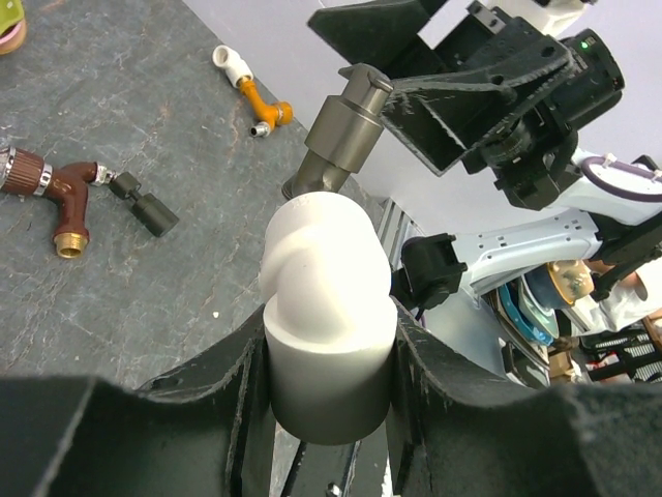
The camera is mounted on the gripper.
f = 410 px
Q1. If this image were projected onto a thin screen and watched from in front of the screen, would the white elbow fitting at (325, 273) appear to the right or left of the reddish-brown tap?
a. left
b. right
A1. b. right

Q2. In the horizontal range covered by the white elbow fitting and the reddish-brown tap, is the white elbow fitting at the left or right end?
a. right
b. left
A2. a. right

